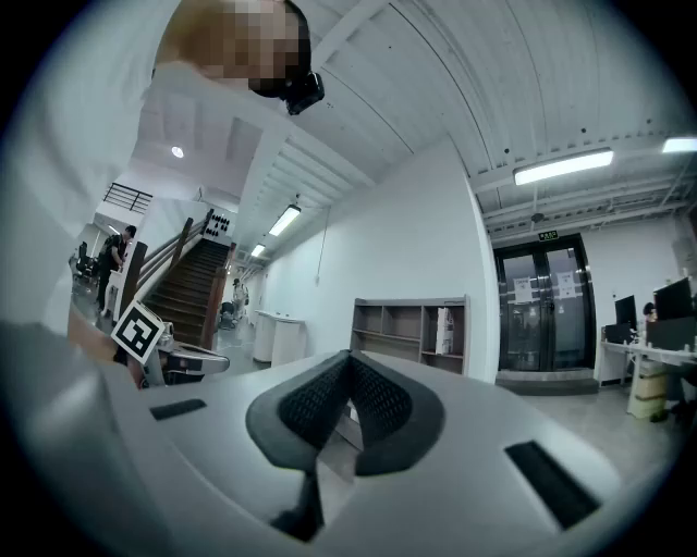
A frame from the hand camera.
What's the camera's distance to the spot at (320, 193)? Reply in plain English. Answer: Along the camera's viewing axis, the spot at (320, 193) is 2.33 metres out.
Compute the depth of the spot at (367, 210) in camera coordinates. Reply in plain English. Answer: In this image, the depth of the spot at (367, 210) is roughly 1.80 metres.
Of the spot at (232, 269) and the spot at (477, 177), which one is farther from the camera? Reply in plain English. Answer: Looking at the spot at (477, 177) and the spot at (232, 269), the one further back is the spot at (232, 269).
